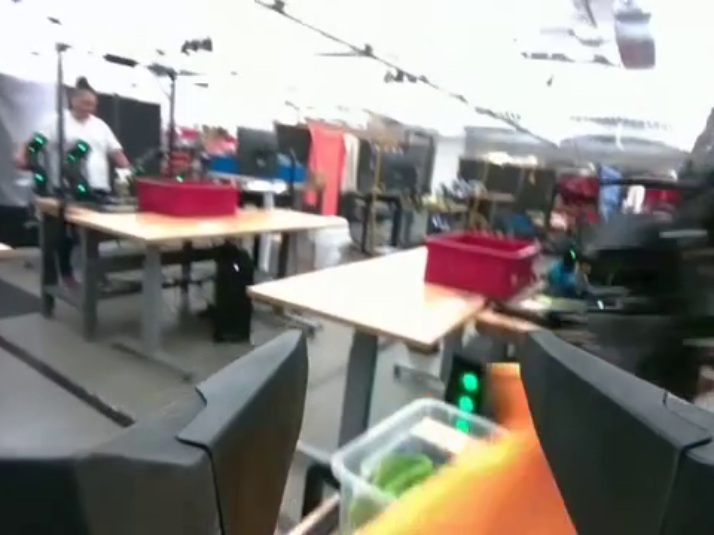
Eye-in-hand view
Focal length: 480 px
<question>How far back from the lens is point x=626, y=28? Answer in meters.</question>
<answer>4.22</answer>
<question>How far back from the lens is point x=505, y=306? Answer in meters.</question>
<answer>1.96</answer>
<question>How far back from the lens is point x=95, y=442? Answer in meters.</question>
<answer>2.22</answer>
<question>How far back from the lens is point x=341, y=52? Answer in meters.</question>
<answer>5.47</answer>
<question>How far back from the lens is point x=78, y=318? Answer in meters.</question>
<answer>3.66</answer>
